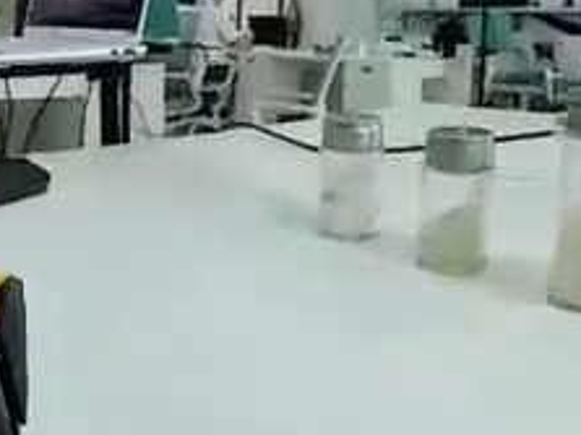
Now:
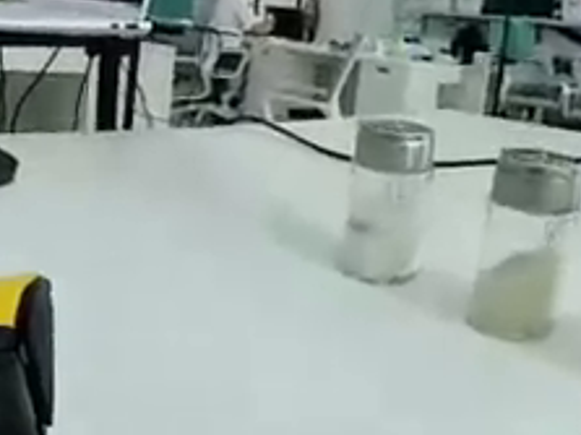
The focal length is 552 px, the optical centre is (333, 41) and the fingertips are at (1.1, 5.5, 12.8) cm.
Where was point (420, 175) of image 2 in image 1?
[374, 154]
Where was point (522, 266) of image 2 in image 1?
[467, 225]
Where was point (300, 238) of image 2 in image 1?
[288, 215]
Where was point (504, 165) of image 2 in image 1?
[432, 139]
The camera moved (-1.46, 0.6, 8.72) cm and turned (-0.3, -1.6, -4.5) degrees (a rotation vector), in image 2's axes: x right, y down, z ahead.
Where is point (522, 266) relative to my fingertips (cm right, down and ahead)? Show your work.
In image 1: (467, 225)
Lens distortion: too large to triangulate
Estimated depth ≈ 22.9 cm
Right of the camera ≈ 8.7 cm
Down from the camera ≈ 10.5 cm
Offset = (right, down, depth) − fingertips = (8.7, 10.5, 22.9) − (1.1, 5.5, 12.8) = (7.6, 5.0, 10.1) cm
If I closed now, would that point be between the fingertips? no
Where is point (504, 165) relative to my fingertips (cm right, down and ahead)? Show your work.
In image 1: (432, 139)
Lens distortion: too large to triangulate
Estimated depth ≈ 24.6 cm
Right of the camera ≈ 8.0 cm
Down from the camera ≈ 5.8 cm
Offset = (right, down, depth) − fingertips = (8.0, 5.8, 24.6) − (1.1, 5.5, 12.8) = (6.9, 0.3, 11.8) cm
If I closed now, would that point be between the fingertips? no
